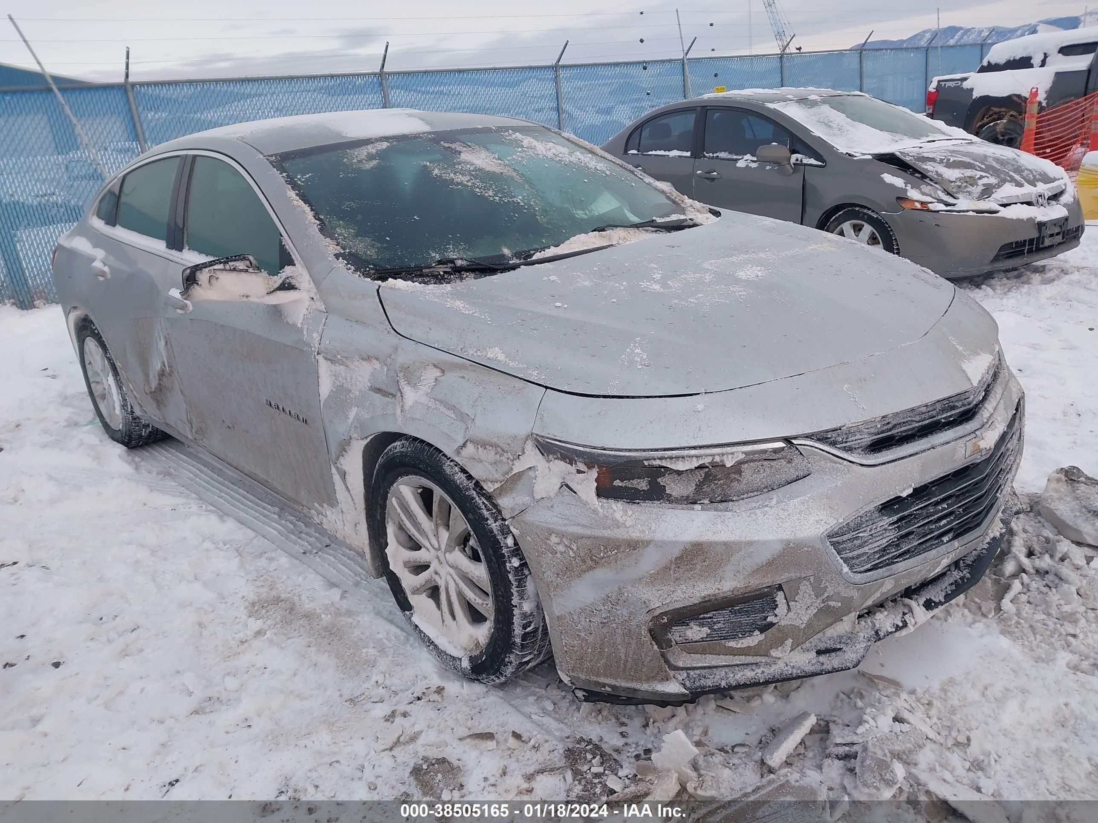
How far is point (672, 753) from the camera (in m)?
2.182
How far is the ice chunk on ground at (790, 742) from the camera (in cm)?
223.0
